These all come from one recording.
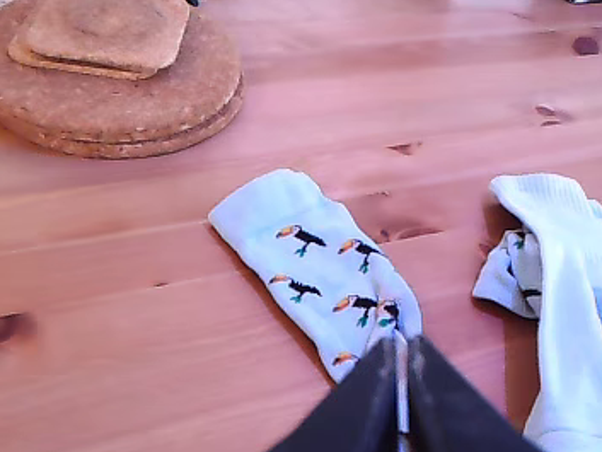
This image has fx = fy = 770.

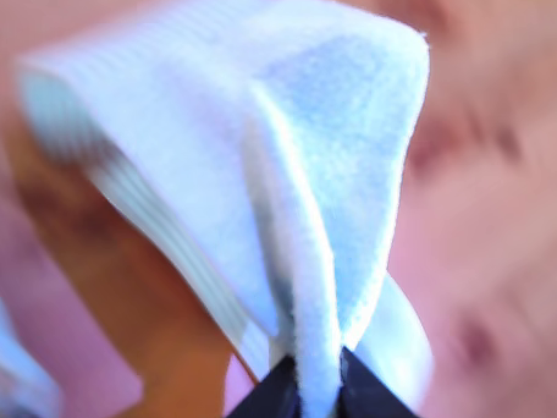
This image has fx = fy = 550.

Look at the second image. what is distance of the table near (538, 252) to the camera ~25.5 cm
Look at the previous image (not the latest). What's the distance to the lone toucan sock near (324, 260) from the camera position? ~46.7 cm
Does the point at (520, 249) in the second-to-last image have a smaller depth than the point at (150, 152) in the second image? no
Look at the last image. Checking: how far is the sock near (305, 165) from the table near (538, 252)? ~15.8 cm
